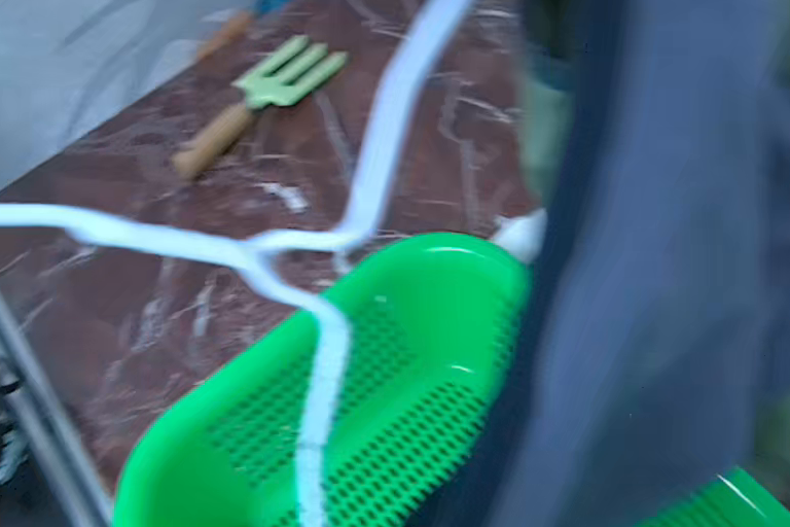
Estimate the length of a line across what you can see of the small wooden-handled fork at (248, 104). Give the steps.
True span ≈ 18.6 cm
Edges: (172, 163), (325, 46)
Span in the image = sqrt((325 - 172)^2 + (163 - 46)^2) = 193 px
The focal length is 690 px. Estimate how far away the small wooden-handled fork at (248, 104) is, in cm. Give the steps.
Distance = focal length * true span / span in the image = 690 * 18.6 / 193 = 66.5 cm
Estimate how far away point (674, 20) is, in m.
0.172
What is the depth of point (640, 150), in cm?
17.9
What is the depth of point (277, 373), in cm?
40.9
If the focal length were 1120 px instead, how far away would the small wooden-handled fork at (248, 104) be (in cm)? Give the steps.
Distance = focal length * true span / span in the image = 1120 * 18.6 / 193 = 107.9 cm
